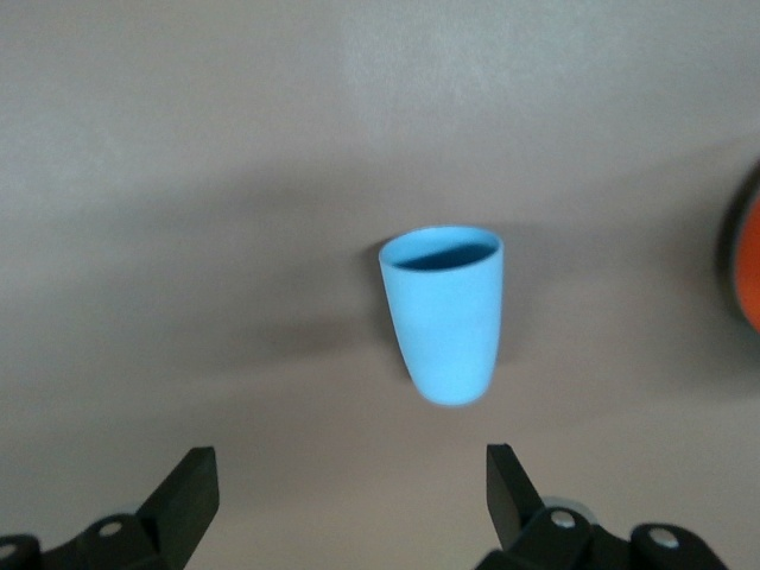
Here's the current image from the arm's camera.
To aim at the light blue cup, where should the TCP go, across and up or down?
0.048 m right and 0.009 m up
How far does the TCP still need to travel forward to reach the level of the light blue cup?
0.127 m
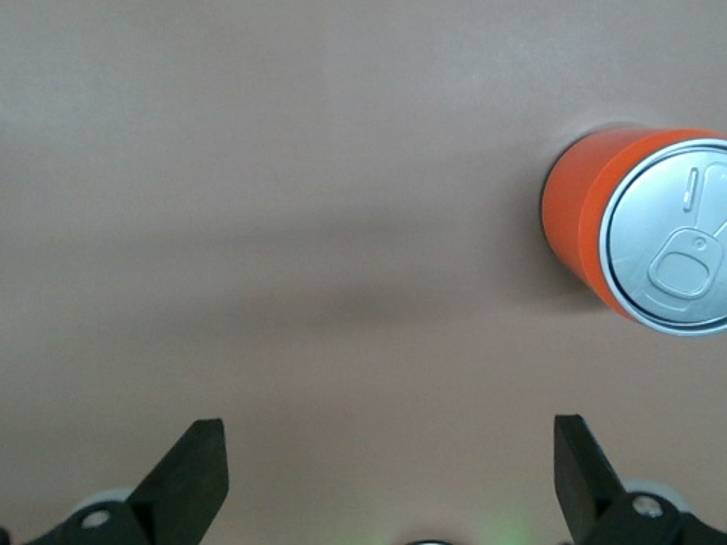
To aim at the can, where should the TCP go, across and up or down?
0.220 m right and 0.024 m up
How far does the TCP still need to travel forward to reach the level of the can?
0.296 m
